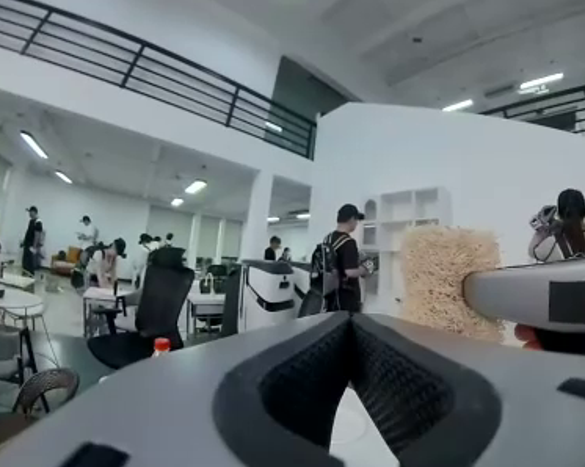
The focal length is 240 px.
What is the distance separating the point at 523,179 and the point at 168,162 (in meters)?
4.806

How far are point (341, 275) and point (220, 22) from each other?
14.227 feet

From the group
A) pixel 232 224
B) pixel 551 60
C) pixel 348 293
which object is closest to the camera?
pixel 348 293

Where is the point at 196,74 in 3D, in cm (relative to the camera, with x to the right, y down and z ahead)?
(-149.8, -223.3, 298.4)

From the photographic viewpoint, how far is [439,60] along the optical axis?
402.7 cm

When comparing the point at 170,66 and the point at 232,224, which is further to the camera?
the point at 232,224

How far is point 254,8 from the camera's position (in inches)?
122.52

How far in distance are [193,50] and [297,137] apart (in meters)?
2.235

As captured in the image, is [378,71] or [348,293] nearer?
[348,293]

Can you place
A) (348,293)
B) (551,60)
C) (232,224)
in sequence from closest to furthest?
(348,293)
(551,60)
(232,224)

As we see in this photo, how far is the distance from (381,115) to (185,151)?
8.945 feet

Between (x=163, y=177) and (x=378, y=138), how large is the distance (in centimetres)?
415.6

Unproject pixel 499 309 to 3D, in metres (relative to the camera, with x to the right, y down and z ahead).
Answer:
(0.101, 0.043, 0.091)

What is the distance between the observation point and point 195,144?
2.942 metres

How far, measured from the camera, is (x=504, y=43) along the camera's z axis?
9.286ft

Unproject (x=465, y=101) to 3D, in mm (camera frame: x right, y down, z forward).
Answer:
(4869, -3789, 4966)

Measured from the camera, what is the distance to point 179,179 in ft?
14.587

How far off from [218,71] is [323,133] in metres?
2.031

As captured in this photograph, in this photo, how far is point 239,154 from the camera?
10.815ft

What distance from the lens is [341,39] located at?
430.4cm

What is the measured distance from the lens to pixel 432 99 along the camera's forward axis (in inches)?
214.49

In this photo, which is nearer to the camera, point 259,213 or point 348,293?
point 348,293

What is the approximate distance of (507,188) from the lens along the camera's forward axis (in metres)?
1.577
